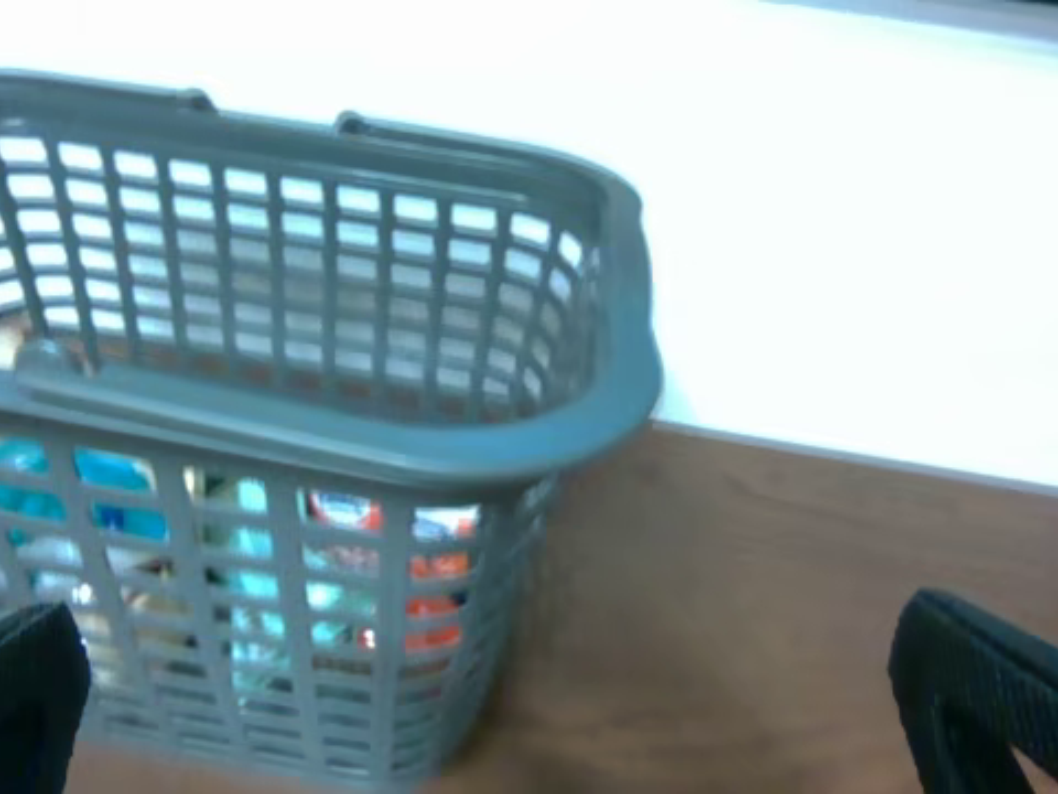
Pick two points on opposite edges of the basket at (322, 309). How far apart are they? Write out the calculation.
Real size ≈ 34.7 cm
Opposite edges: (155, 747), (252, 117)
Apparent size = √((252 - 155)² + (747 - 117)²) = 637 px
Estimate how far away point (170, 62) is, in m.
0.57
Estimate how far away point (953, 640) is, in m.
0.08
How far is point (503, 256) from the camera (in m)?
0.44
